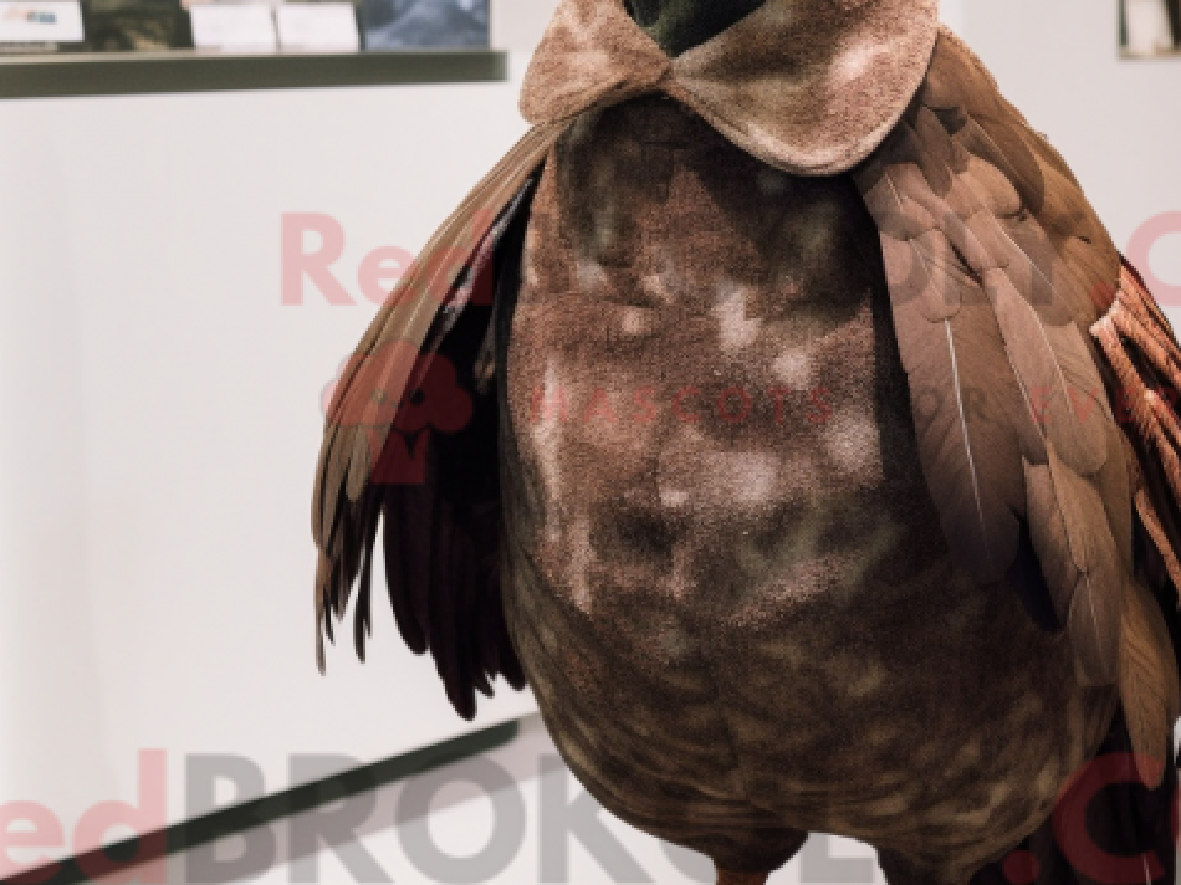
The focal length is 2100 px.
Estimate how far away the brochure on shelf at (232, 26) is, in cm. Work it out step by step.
Edge pixels: (190, 26), (276, 26)
Physical size: about 9.4 cm
Size in pixels = 276 - 190 = 86 px
Depth = focal length * physical size / size in pixels = 2100 * 9.4 / 86 = 229.5 cm
